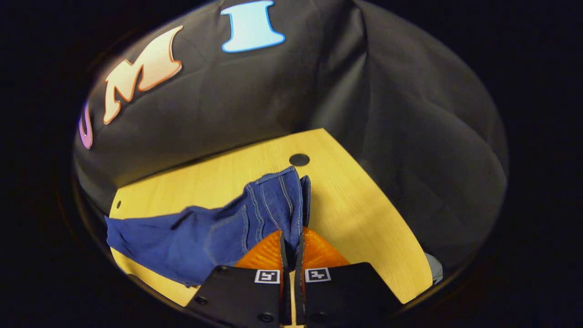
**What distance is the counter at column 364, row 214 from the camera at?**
It's 224 mm away.

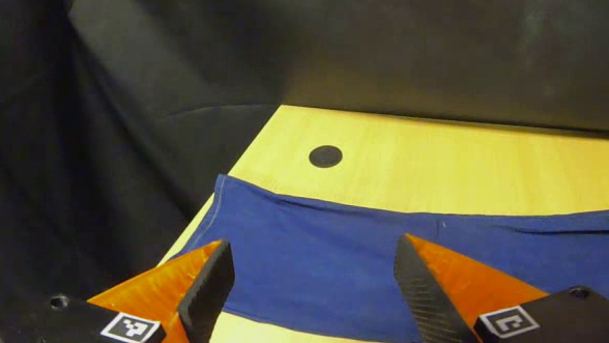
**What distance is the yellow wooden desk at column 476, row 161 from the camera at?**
It's 469 mm away.

